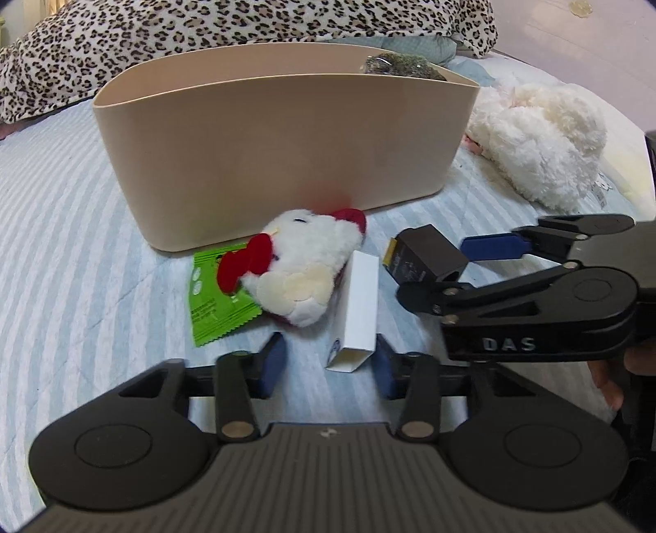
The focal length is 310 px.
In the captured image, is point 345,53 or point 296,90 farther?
point 345,53

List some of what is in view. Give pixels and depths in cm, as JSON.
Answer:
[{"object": "black box", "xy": [427, 256], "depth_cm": 17.6}, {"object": "green sachet", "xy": [213, 295], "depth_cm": 16.4}, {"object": "white box", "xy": [357, 308], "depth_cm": 14.6}, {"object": "dark green packet", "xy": [400, 66], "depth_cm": 20.2}, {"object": "beige bin", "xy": [287, 156], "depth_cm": 17.2}, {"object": "large white fluffy plush", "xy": [541, 140], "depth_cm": 23.4}]

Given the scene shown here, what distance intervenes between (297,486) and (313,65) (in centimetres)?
37.9

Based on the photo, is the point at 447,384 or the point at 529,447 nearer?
the point at 529,447

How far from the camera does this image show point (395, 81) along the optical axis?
158 mm

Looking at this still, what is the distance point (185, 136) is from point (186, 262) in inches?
3.59

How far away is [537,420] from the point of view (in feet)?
0.175

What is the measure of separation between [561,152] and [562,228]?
0.148 meters

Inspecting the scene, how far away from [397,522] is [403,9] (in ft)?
2.769

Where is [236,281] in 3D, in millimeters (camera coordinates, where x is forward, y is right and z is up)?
(157, -49, -8)

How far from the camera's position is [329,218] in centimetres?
17.7

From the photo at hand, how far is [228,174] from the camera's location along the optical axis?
0.540ft

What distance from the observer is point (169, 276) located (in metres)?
0.186

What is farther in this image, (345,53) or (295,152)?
(345,53)

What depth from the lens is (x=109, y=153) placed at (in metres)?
0.134

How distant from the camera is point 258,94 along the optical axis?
133 millimetres

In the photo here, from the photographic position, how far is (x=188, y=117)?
12.8 centimetres

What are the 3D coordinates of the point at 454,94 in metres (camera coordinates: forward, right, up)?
(0.185, 0.091, 0.126)
